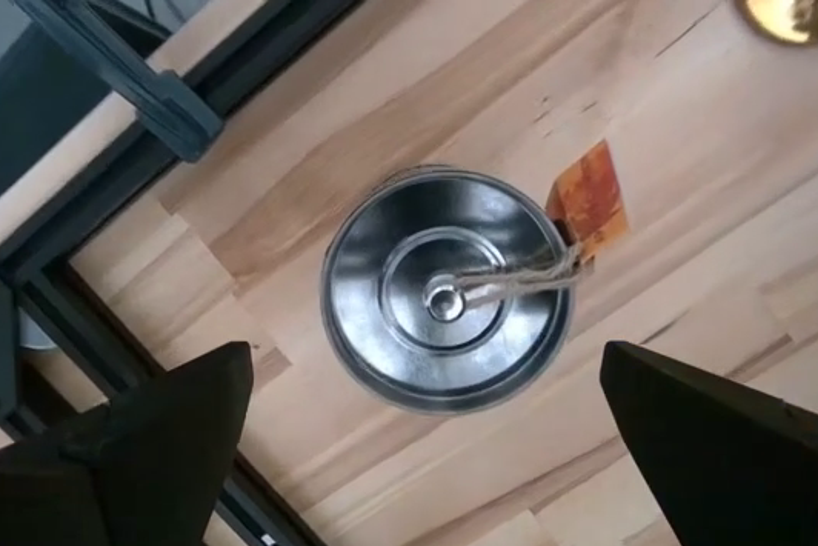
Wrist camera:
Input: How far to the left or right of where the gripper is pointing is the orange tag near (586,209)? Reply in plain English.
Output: Should be 51 mm right.
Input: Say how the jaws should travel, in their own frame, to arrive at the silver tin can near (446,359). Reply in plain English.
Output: Move the gripper 8 mm right, 21 mm down and 42 mm forward.
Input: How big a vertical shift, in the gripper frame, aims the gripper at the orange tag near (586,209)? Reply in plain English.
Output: Target offset 24 mm up.
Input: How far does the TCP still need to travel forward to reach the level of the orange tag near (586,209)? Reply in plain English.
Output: Estimated 55 mm.
